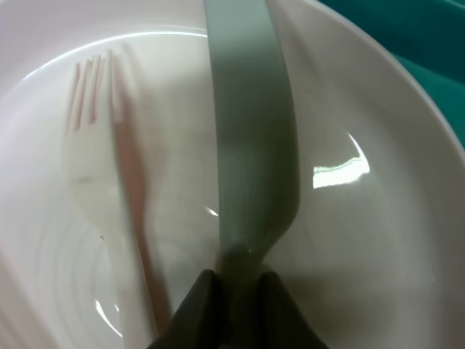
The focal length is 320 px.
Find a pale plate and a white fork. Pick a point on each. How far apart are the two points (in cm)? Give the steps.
Pale plate: pixel (387, 258), depth ≈ 9.1 cm
White fork: pixel (102, 159), depth ≈ 10.0 cm
Difference in the image plane ≈ 9.2 cm
Depth difference = 10.0 - 9.1 = 0.9 cm
Distance = sqrt(difference in the image plane^2 + depth difference^2) = sqrt(9.2^2 + 0.9^2) = 9.2 cm
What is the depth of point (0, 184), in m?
0.104
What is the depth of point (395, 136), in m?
0.083
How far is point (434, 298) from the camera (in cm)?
8.8
